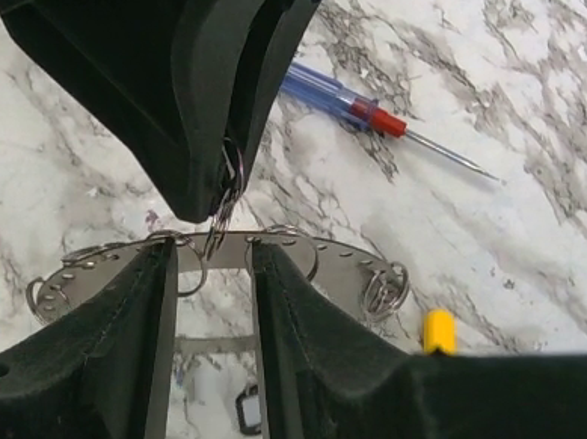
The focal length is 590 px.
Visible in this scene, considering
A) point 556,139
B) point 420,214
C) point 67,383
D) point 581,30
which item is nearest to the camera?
point 67,383

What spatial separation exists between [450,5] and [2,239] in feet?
1.287

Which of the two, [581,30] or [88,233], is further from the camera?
[581,30]

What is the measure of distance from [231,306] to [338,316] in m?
0.297

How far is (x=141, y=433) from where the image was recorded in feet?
0.323

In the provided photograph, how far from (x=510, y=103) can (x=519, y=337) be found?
6.97 inches

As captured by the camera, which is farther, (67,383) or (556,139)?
(556,139)

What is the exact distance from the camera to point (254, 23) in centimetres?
12.2

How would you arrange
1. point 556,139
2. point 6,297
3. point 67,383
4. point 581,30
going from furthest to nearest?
point 581,30
point 556,139
point 6,297
point 67,383

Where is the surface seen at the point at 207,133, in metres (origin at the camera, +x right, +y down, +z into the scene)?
(-0.020, -0.020, 0.134)

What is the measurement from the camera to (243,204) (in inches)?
16.16

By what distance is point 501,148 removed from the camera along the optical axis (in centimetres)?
44.9

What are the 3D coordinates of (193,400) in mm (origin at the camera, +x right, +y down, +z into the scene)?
(-61, 110, 365)

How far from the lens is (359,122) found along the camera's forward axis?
0.432 metres

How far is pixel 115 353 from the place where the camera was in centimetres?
8.1

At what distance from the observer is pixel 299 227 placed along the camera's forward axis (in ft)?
1.343

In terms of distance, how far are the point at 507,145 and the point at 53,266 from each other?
1.100 ft

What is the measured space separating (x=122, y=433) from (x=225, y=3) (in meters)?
0.066

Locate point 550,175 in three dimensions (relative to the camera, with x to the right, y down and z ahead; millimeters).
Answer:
(185, -32, 445)

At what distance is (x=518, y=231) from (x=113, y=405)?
39.3 centimetres

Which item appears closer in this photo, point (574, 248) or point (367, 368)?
point (367, 368)

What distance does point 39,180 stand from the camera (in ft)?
1.311

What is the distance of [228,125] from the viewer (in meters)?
0.149
